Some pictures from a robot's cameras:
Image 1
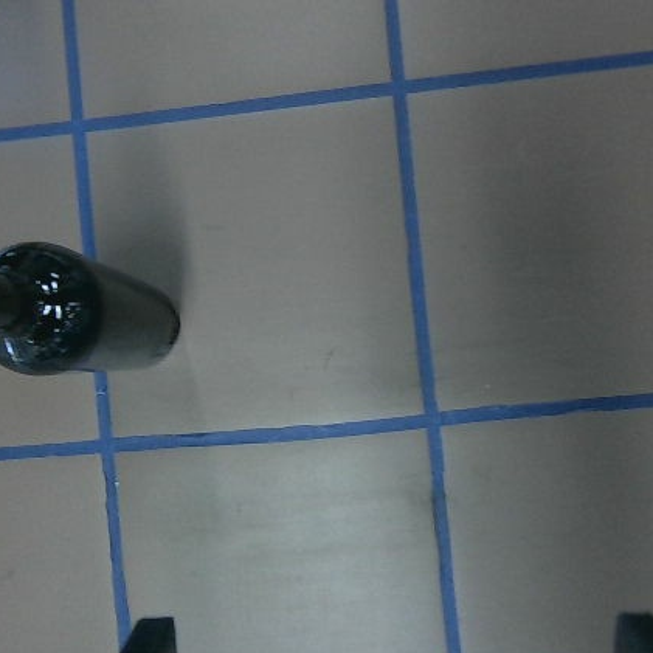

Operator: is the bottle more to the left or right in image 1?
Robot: Left
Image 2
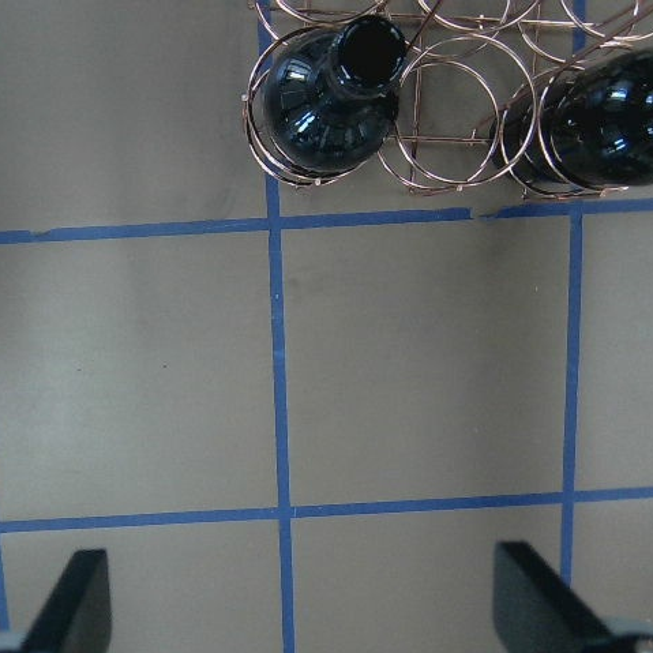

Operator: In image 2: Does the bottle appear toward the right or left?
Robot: Right
